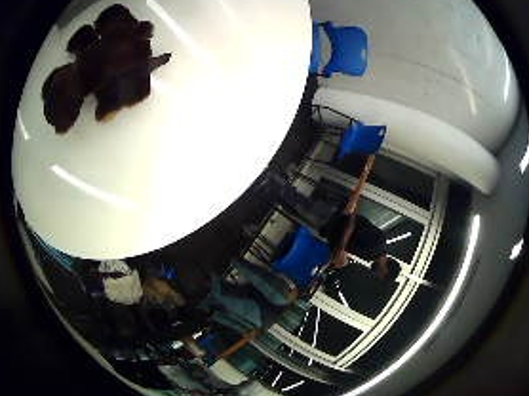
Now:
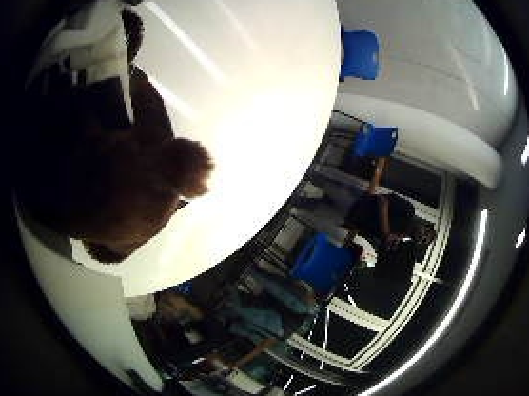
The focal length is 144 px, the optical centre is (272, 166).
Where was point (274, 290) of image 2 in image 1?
[255, 280]
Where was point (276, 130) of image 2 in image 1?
[225, 122]
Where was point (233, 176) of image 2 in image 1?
[182, 161]
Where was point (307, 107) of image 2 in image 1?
[262, 101]
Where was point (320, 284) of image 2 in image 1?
[300, 277]
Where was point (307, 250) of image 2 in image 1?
[288, 243]
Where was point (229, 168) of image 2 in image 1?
[178, 154]
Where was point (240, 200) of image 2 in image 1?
[192, 183]
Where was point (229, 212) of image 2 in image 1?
[182, 192]
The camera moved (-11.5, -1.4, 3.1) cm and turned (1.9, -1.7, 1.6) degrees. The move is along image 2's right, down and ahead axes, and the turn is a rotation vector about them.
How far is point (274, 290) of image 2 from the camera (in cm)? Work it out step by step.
In image 1: (255, 280)
Lens distortion: too large to triangulate
Depth ≈ 98.7 cm
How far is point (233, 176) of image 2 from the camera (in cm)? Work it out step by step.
In image 1: (182, 161)
Lens distortion: too large to triangulate
Depth ≈ 25.3 cm
